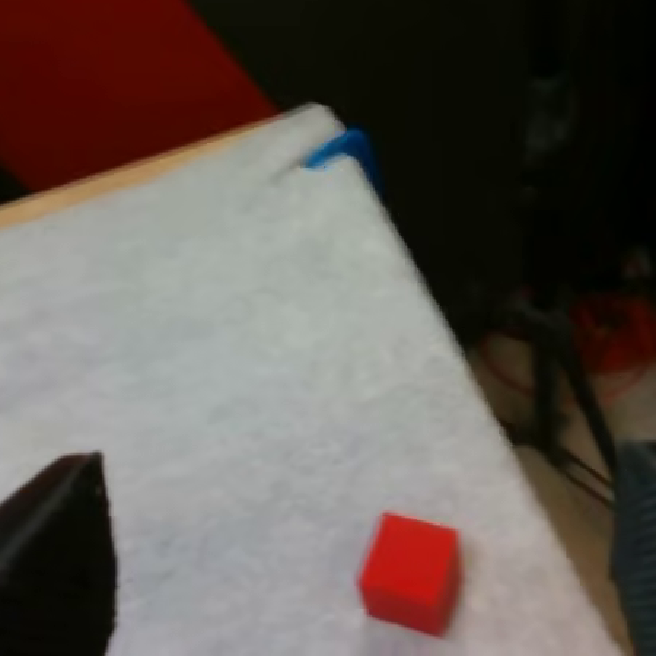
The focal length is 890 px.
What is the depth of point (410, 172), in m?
1.222
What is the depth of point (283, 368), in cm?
56.9
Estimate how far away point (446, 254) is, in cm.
136.0
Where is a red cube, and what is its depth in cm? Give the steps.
Location: (410, 572)
Endpoints: (397, 625), (428, 522)
Size in the image = √((428 − 397)² + (625 − 522)²) = 108 px
Physical size ≈ 5.2 cm
Depth = focal length × physical size / size in the image = 890 × 5.2 / 108 = 42.9 cm
